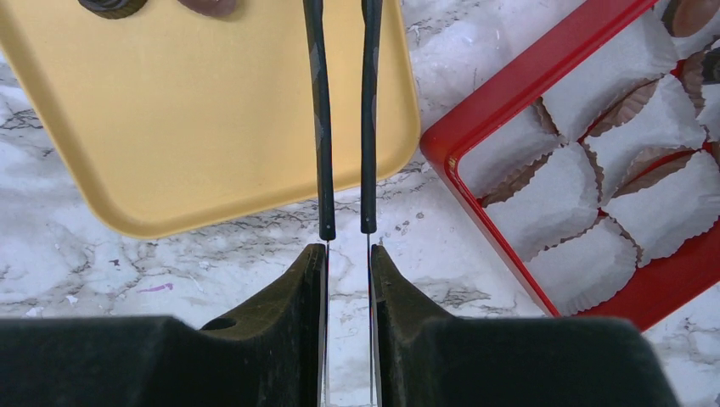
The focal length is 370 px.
From the middle of the image, which direction, right or left, should a sideways sweep go so that it reaches the border having never met the yellow tray located at (168, 89)? -> right
With the camera turning leftward, would whatever is at the centre of the current view leave the shot earlier or later than the red box located at (676, 277)? -> later
